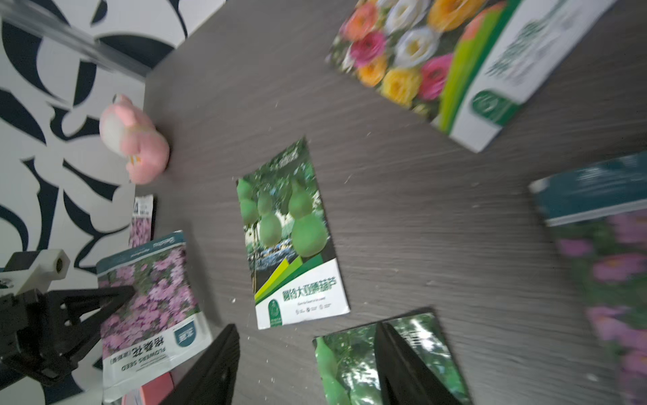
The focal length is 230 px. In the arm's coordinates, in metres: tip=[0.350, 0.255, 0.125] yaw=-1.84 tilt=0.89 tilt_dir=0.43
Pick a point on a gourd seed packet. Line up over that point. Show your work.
Gourd seed packet: pixel (350, 361)
Where the gripper would land: (397, 294)
Error right in the image ≈ -0.044 m
Error up in the image ≈ -0.056 m
Image right, in the arm's axes = (cos(yaw), sin(yaw)) = (cos(-1.84), sin(-1.84)) = (-0.266, -0.964)
Image up, in the arm's axes = (-sin(yaw), cos(yaw)) = (0.964, -0.266)
Move = error right · image right + error up · image up = -0.044 · (-0.266, -0.964) + (-0.056) · (0.964, -0.266) = (-0.042, 0.057) m
Goal = tip + move = (0.350, 0.255) + (-0.042, 0.057) = (0.308, 0.312) m
Length of the move = √((-0.042)² + 0.057²) = 0.071 m
Lined up before moving (within 0.02 m)? 0.071 ≥ 0.02, so no
